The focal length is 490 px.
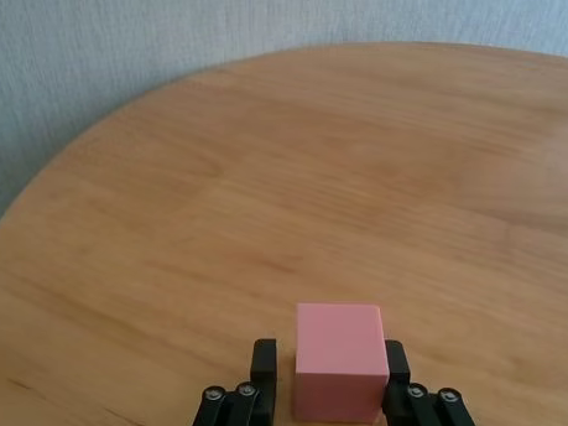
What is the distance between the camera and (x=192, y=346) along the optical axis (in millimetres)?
197

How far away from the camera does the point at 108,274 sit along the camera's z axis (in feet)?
0.751

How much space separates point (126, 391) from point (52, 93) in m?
0.273

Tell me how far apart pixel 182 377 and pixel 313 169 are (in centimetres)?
16.1

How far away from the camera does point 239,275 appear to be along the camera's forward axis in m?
0.230

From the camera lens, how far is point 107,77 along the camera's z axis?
0.389m

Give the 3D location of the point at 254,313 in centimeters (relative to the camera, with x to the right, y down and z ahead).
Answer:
(-1.3, 4.4, 21.1)

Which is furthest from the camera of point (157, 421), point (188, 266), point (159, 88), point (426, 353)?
point (159, 88)

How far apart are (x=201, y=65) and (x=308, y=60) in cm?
9.9

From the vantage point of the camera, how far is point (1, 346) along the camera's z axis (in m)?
0.195

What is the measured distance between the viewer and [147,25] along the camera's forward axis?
38.7 centimetres

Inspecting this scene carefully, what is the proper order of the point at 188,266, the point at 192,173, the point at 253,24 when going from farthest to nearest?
1. the point at 253,24
2. the point at 192,173
3. the point at 188,266

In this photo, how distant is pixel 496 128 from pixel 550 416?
0.777 feet

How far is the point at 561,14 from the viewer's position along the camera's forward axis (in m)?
0.750

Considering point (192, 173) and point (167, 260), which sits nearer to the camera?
point (167, 260)

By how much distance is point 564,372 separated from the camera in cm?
18.9

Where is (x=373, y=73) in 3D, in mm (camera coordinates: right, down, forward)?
(79, -123, 433)

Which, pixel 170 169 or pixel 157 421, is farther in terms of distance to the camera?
pixel 170 169

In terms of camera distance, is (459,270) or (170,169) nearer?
(459,270)

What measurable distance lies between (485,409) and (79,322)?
0.167 m

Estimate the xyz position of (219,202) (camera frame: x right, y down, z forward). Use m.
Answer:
(-0.036, -0.006, 0.276)

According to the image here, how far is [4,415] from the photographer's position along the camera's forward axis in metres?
0.171

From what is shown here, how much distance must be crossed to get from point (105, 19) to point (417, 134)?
9.60 inches
